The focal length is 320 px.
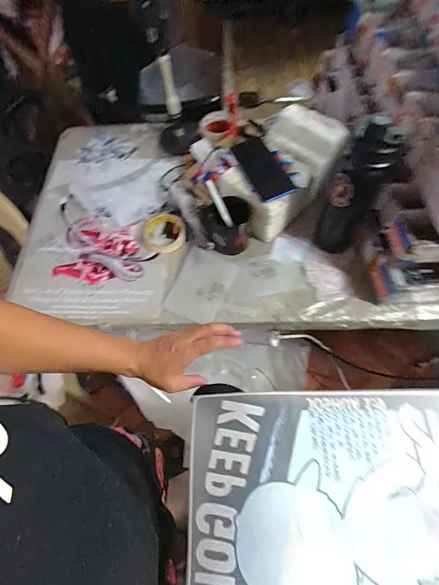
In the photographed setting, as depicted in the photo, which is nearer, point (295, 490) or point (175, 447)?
point (295, 490)

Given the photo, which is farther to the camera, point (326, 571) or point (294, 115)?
point (294, 115)

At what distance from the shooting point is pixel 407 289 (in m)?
0.566

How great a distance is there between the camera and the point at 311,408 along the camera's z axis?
1.400 feet

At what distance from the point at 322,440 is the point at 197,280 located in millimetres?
379

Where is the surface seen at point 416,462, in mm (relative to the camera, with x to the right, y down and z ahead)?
(240, 207, 393)

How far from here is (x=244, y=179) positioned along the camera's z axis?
65.1 cm

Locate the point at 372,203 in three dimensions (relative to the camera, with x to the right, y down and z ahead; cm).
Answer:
(28.9, -16.7, 60.7)

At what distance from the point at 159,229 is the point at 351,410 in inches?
21.30

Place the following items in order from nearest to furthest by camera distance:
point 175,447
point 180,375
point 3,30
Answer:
point 180,375 < point 175,447 < point 3,30

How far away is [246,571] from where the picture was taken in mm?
359

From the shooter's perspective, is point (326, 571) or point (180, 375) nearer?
point (326, 571)

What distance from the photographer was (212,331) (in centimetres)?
48.4

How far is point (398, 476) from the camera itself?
1.265 feet

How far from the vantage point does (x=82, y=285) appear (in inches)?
26.87

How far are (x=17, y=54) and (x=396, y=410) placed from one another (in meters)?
2.875

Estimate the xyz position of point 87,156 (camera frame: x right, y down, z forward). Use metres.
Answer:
(-0.362, -0.372, 0.883)

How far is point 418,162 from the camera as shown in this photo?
0.512 m

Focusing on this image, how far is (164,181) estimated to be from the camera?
814 millimetres

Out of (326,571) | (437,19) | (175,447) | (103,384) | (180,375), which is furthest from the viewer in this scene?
(103,384)

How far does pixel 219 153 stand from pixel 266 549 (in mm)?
734

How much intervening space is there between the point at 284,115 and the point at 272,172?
0.135 m

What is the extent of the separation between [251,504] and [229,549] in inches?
2.11
